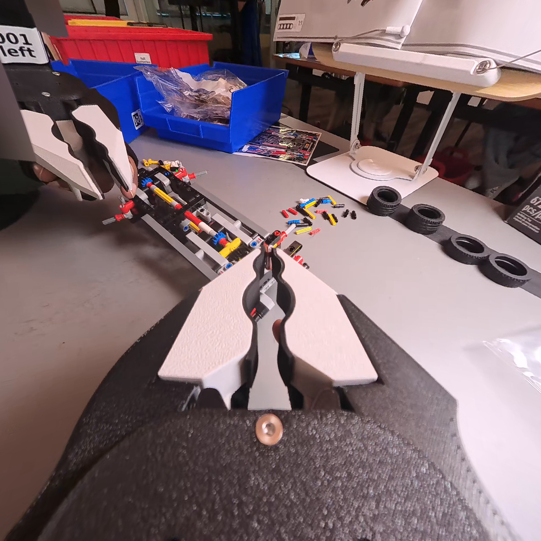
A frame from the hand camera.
<question>What is the depth value of the blue bin at [257, 96]? A rough figure will do.</question>
<answer>Roughly 458 millimetres</answer>
<question>Has the sticker sheet at [284, 143] got more than 400 millimetres of space between it and the camera? (Y/N)</question>
<answer>Y</answer>
<question>Tell me the distance from the viewpoint to the spot at pixel [58, 222]. A rough figure will do.</question>
<answer>Roughly 296 millimetres</answer>
<question>The white booklet stand at [372, 170] and the spot at pixel [513, 264]: which of them is farther from the lens?</question>
<answer>The white booklet stand at [372, 170]</answer>
